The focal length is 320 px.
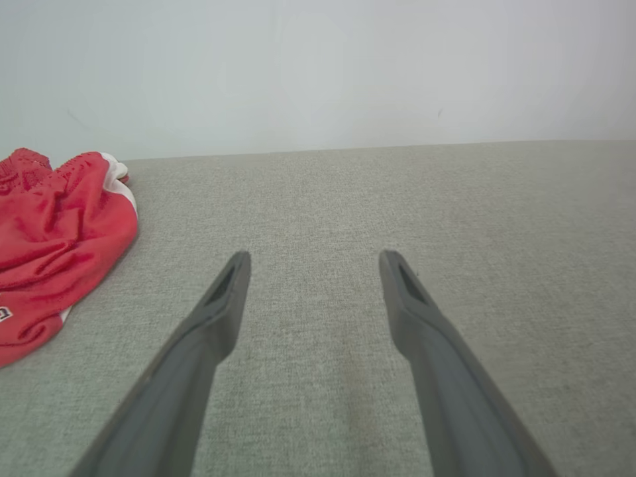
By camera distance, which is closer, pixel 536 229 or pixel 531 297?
pixel 531 297

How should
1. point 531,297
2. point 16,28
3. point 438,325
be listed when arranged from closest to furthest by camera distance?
point 438,325 → point 531,297 → point 16,28

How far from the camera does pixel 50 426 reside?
0.133 meters

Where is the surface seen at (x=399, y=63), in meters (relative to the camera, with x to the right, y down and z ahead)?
(0.124, -0.264, 0.486)

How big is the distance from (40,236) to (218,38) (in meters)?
0.371

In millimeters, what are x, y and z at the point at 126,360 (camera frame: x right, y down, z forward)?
(-98, 62, 156)

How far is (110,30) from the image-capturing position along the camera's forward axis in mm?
423

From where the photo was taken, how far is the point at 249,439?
0.130 m

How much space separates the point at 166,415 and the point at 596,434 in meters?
0.174

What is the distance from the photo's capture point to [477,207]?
0.258 m

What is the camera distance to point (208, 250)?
218 millimetres

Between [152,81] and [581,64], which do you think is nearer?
[152,81]

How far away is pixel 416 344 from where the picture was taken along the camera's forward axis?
76 millimetres

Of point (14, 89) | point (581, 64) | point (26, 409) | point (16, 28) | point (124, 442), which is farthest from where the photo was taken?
point (581, 64)

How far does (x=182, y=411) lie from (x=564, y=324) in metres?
0.195

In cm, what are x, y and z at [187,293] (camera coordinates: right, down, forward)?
(-7.9, 3.3, 18.9)

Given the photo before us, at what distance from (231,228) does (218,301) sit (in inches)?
6.40

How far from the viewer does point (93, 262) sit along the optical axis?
7.46 inches

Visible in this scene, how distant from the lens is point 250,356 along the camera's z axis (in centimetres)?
15.7

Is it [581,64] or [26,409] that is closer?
[26,409]

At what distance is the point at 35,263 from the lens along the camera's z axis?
6.93 inches

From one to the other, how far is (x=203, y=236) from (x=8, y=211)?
14.1cm

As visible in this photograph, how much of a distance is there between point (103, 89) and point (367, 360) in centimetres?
53.7
